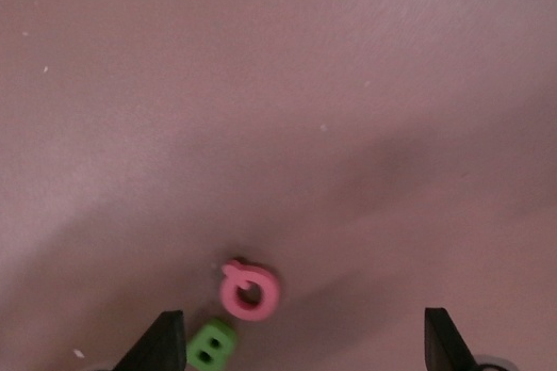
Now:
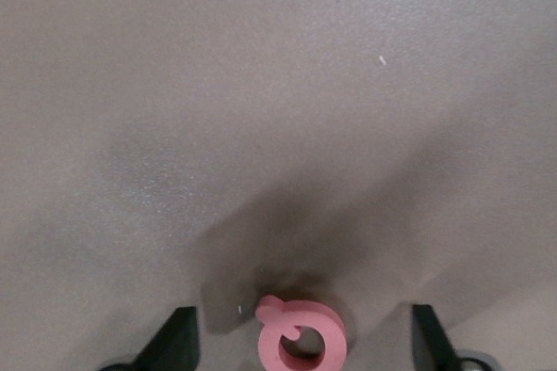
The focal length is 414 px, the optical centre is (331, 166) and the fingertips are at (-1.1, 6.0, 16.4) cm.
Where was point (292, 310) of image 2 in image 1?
[246, 270]
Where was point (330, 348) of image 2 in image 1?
[268, 297]
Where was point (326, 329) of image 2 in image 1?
[266, 285]
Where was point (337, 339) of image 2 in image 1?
[273, 292]
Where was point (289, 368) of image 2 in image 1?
[239, 307]
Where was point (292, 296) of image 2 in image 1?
[248, 261]
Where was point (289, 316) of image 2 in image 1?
[243, 273]
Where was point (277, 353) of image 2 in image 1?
[232, 296]
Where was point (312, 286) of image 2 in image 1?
[264, 254]
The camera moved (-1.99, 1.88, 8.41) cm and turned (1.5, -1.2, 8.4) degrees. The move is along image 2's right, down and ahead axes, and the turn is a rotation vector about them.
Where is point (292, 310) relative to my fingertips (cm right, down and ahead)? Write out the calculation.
Same point in image 1: (246, 270)
Lens distortion: small
With the camera's turn undone = (246, 270) rotated by (-1.5, 1.2, -8.4) degrees = (271, 292)
Disparity in x = 271 - 292 = -21 px
Pixels from centre = 271 - 331 = -60 px
Depth = (focal length · move right - pixels from centre · move ahead) / disparity = (414 · (-1.99) - (-60) · 8.41) / (-21) = (-823.86 - (-504.6)) / (-21) = -319.26 / (-21) = 15.2 cm
Right of the camera = (x - centre x) · depth / focal length = (292 - 331) · 15.2 / 414 = -1.4 cm
Down from the camera = (y - centre y) · depth / focal length = (310 - 166) · 15.2 / 414 = 5.3 cm
From the fingertips = (right, down, depth) - fingertips = (-1.4, 5.3, 15.2) - (-1.1, 6.0, 16.4) = (-0.3, -0.7, -1.2) cm
Would the fingertips close on that exact spot? yes
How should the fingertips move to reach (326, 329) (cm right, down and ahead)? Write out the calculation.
Same point in image 1: (266, 285)
Lens distortion: small
With the camera's turn undone = (266, 285) rotated by (-1.5, 1.2, -8.4) degrees = (293, 304)
Disparity in x = 293 - 326 = -33 px
Pixels from centre = 293 - 331 = -38 px
Depth = (focal length · move right - pixels from centre · move ahead) / disparity = (414 · (-1.99) - (-38) · 8.41) / (-33) = (-823.86 - (-319.58)) / (-33) = -504.28 / (-33) = 15.3 cm
Right of the camera = (x - centre x) · depth / focal length = (326 - 331) · 15.3 / 414 = -0.2 cm
Down from the camera = (y - centre y) · depth / focal length = (329 - 166) · 15.3 / 414 = 6.0 cm
From the fingertips = (right, down, depth) - fingertips = (-0.2, 6.0, 15.3) - (-1.1, 6.0, 16.4) = (0.9, 0.0, -1.1) cm
Would the fingertips close on that exact spot? yes
